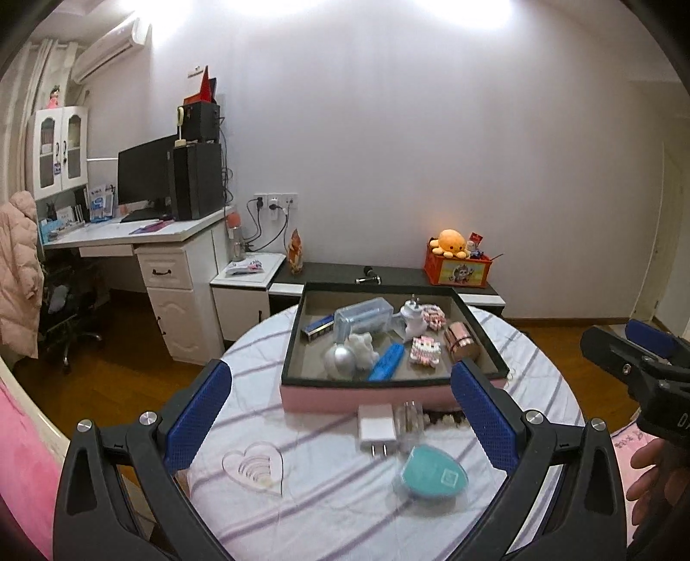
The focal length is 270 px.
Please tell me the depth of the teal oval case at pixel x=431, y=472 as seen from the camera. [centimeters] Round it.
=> 19
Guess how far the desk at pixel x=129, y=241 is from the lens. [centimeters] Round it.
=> 93
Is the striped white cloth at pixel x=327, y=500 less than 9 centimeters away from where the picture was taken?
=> No
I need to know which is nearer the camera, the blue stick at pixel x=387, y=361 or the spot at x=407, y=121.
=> blue stick at pixel x=387, y=361
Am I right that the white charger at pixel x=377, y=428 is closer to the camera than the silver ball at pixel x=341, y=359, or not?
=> Yes
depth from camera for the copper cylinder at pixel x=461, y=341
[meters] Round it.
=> 0.35
